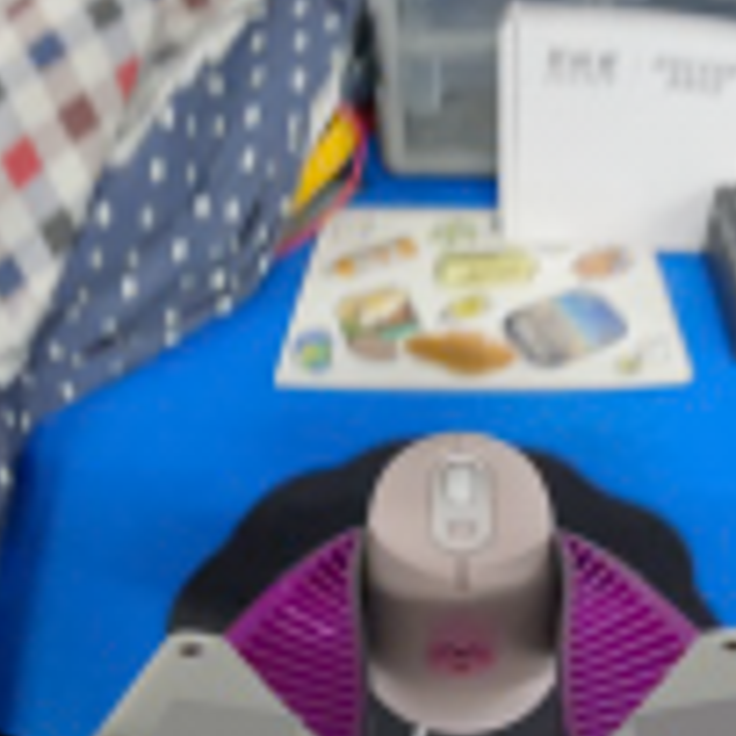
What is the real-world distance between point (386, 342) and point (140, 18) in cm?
21.9

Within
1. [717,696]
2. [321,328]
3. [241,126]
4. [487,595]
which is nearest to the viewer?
[717,696]

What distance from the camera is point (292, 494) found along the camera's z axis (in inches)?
10.96

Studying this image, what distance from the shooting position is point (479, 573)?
0.416ft

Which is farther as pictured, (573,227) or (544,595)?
(573,227)

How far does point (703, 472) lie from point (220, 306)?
265 millimetres

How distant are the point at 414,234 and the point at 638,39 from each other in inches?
7.29

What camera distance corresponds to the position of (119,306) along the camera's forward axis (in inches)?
12.38

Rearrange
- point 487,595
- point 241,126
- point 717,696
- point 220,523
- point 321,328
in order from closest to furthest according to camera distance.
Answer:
point 717,696 < point 487,595 < point 220,523 < point 241,126 < point 321,328

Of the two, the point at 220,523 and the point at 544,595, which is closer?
the point at 544,595

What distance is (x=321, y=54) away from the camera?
336 mm

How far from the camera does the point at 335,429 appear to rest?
30.4cm

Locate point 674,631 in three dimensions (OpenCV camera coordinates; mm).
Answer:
(55, 51, 101)

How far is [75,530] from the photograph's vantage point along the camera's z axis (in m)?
0.279

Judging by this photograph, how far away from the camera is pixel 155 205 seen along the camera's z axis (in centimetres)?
30.6

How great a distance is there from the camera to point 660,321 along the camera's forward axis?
0.318 m

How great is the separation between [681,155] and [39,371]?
0.374 m

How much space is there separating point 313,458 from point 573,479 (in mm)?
118

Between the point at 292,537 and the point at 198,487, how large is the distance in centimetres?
5.7

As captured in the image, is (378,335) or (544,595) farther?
(378,335)

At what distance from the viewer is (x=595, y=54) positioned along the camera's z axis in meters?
0.277

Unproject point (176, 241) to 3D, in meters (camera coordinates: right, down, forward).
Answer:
(-0.101, -0.063, 0.314)

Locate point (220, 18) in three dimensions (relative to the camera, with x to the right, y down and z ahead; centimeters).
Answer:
(-9.0, -19.5, 31.4)
